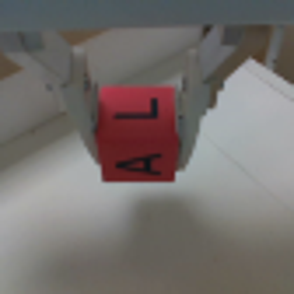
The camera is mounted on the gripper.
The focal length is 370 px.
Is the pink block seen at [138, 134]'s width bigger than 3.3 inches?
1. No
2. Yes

1

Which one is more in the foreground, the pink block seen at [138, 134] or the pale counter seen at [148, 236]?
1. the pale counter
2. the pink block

2

